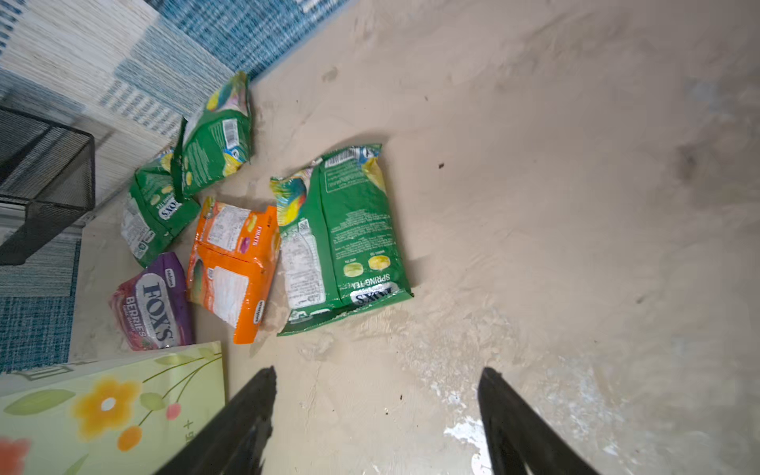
Work out where to send the fingers, relative to themselves, to reach the teal snack packet at pixel (x=215, y=147).
A: 8.2 inches to the right / 1.0 inches down / 12.0 inches forward B: 8.2 inches to the left / 1.0 inches up / 12.0 inches forward C: 8.2 inches to the left / 1.0 inches down / 12.0 inches forward D: 8.2 inches to the right / 1.0 inches up / 12.0 inches forward
B
Is it a move to the right to line the TCP up with the purple packet at pixel (x=149, y=305)?
A: Yes B: No
B
Is the green packet at pixel (x=341, y=259) on the gripper's right or left side?
A: left B: right
A
Is the orange packet at pixel (x=236, y=246) on the left or right of the gripper as seen in the photo?
A: right B: left
B
